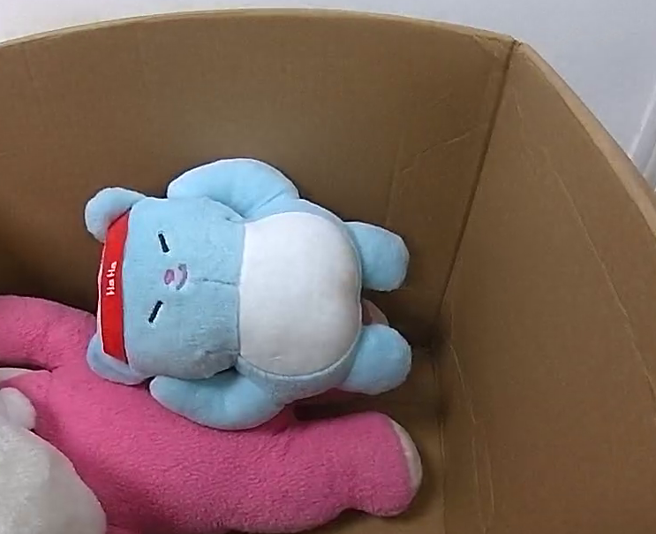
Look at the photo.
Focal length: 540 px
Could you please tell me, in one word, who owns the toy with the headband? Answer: Unknown
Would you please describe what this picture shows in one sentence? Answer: A light blue plush toy with a white belly and a red headband lies on a pink plush inside a cardboard box, with part of a white fluffy item at the lower left.
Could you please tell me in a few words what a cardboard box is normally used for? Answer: Storing or shipping items
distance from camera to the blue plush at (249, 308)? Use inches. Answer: 12.2 inches
